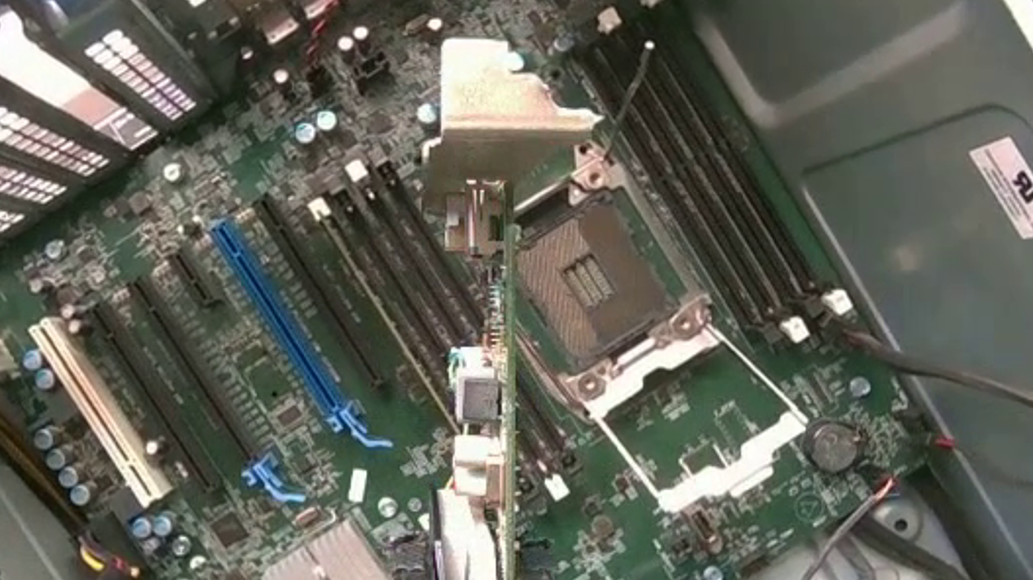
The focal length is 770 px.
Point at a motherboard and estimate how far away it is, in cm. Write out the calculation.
Pixel: (261, 294)
Edges: (146, 555), (749, 135)
Span in the image = sqrt((749 - 146)**2 + (555 - 135)**2) = 735 px
True span ~ 30.5 cm
Depth = focal length * true span / span in the image = 770 * 30.5 / 735 = 32.0 cm
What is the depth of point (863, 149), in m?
0.267
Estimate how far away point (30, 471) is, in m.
0.311
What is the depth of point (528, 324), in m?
0.322
